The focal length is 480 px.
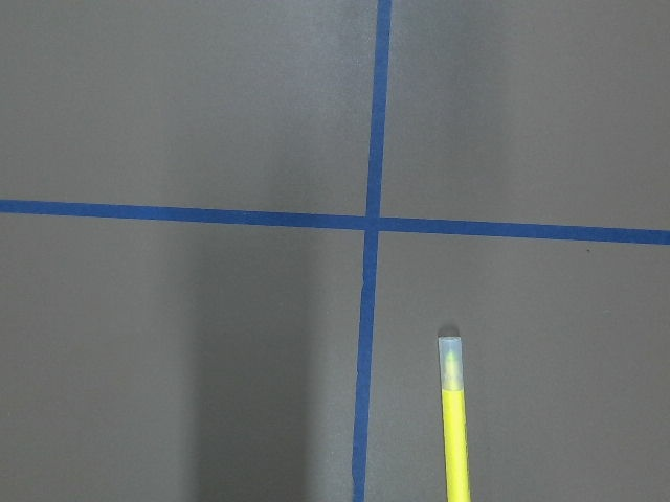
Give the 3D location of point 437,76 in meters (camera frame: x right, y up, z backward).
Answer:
(0.074, 0.125, -0.351)

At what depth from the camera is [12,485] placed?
0.362m

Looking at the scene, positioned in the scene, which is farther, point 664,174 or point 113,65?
point 113,65

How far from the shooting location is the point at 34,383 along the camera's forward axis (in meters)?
0.363

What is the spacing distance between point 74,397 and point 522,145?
0.379m

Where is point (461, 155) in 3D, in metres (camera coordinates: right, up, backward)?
(0.091, 0.068, -0.349)

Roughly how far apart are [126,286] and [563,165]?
0.331m

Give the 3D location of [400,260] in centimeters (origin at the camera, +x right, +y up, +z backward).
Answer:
(4.7, -0.8, -35.0)

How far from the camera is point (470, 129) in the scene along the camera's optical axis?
1.144 ft

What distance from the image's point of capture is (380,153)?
352 mm

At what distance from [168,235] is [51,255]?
0.091 metres

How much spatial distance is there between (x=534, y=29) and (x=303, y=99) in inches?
6.86

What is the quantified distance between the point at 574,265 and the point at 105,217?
345 mm

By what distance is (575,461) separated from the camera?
0.341 metres

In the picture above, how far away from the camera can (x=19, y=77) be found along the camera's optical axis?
36.8cm

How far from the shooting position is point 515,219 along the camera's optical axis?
0.346 metres

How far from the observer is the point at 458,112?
0.349 m

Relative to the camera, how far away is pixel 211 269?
0.357 m

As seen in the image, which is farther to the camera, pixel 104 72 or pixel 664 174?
pixel 104 72

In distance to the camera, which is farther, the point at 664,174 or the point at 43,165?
the point at 43,165

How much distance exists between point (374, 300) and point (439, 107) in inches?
5.83
